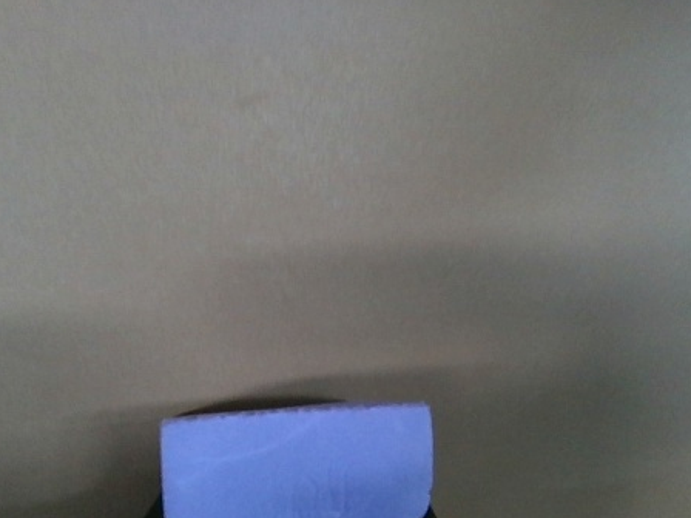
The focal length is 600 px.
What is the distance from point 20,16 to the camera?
158 millimetres

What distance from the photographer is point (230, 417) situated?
121mm

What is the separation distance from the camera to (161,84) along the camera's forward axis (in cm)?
16.9

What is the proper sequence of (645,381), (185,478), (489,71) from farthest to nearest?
(645,381) → (489,71) → (185,478)

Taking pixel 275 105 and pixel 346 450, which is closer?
pixel 346 450

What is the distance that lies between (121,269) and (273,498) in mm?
82

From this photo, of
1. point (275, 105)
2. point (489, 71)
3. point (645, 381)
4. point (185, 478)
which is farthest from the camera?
point (645, 381)

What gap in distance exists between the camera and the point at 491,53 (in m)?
0.201

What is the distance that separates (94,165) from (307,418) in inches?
3.69

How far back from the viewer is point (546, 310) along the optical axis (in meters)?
0.212

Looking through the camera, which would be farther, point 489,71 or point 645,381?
point 645,381

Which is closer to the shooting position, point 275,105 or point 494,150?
point 275,105

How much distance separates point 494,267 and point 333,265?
0.057m

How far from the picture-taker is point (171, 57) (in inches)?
6.70

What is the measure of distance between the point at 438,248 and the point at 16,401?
13.4 cm

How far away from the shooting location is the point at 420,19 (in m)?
0.193

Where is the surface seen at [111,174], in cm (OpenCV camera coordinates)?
(-6.5, -2.3, 16.6)

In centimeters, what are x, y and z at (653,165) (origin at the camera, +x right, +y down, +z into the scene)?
(11.3, -3.4, 22.4)

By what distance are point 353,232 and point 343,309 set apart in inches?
0.96

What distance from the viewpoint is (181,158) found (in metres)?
0.172

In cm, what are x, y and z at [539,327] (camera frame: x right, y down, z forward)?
(6.8, 2.5, 21.1)

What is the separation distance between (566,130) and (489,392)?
0.310 feet

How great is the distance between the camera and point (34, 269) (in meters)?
0.160
